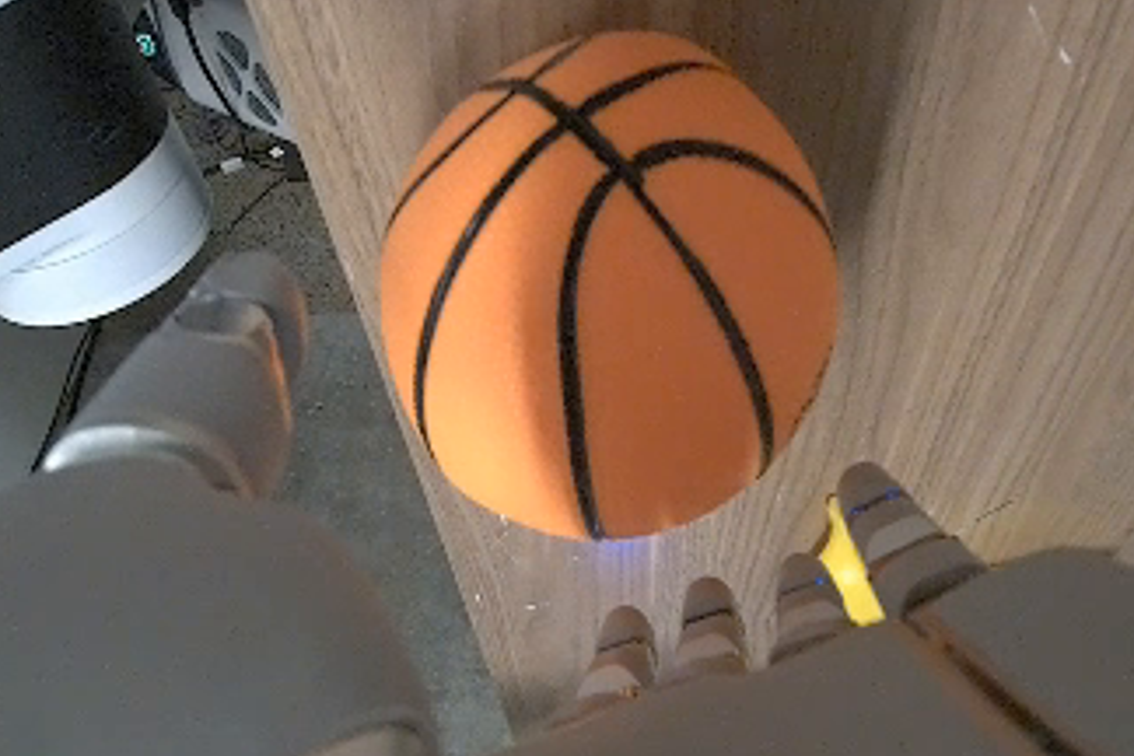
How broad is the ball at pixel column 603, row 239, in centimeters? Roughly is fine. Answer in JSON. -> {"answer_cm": 10}
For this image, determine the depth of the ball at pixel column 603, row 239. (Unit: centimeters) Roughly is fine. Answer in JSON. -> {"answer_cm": 15}
